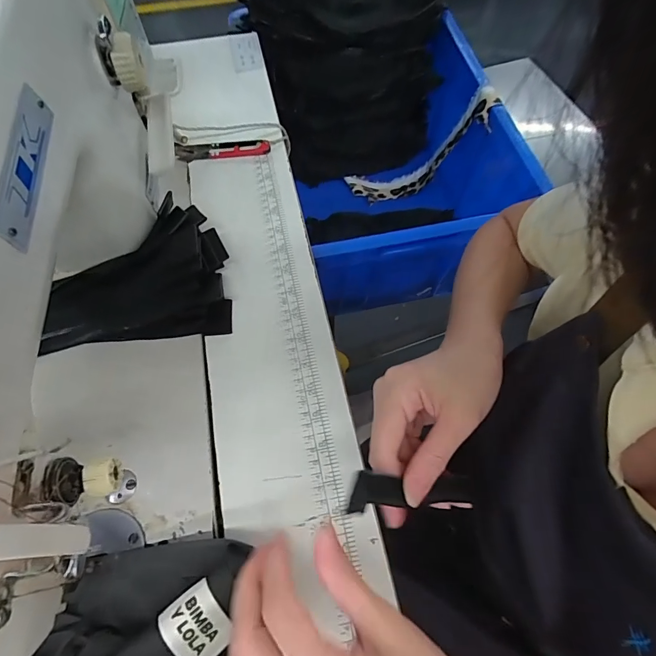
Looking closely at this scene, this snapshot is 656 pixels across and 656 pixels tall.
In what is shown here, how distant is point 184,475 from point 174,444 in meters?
0.026

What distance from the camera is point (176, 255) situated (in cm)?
36.5

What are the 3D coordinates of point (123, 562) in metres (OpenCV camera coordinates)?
(-0.145, 0.167, 0.289)

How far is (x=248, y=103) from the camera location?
1.993 ft

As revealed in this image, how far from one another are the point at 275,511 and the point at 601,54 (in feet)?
4.967

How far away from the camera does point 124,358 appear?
361 mm

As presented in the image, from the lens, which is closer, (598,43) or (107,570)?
(107,570)

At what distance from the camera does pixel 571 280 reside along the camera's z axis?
0.991 feet

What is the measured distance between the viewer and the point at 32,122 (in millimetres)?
223

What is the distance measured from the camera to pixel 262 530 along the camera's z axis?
0.300 m

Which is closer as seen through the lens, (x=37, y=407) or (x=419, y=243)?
(x=37, y=407)

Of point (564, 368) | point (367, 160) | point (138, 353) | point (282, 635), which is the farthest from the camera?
point (367, 160)

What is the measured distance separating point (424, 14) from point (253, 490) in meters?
0.659

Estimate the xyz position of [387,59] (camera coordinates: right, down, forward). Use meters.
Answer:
(0.092, -0.412, 0.623)

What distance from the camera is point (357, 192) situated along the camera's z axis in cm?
76.5

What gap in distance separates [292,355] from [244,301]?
71mm

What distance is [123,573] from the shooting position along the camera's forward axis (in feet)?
0.933

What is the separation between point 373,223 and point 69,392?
1.665 feet

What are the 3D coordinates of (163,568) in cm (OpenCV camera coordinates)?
(-11.4, 16.7, 28.2)

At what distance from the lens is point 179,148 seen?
0.469 m

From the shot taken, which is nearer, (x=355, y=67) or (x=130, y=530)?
(x=130, y=530)

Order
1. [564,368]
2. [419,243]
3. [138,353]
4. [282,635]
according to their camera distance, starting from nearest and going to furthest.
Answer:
1. [282,635]
2. [564,368]
3. [138,353]
4. [419,243]

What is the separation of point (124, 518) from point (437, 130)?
798 mm
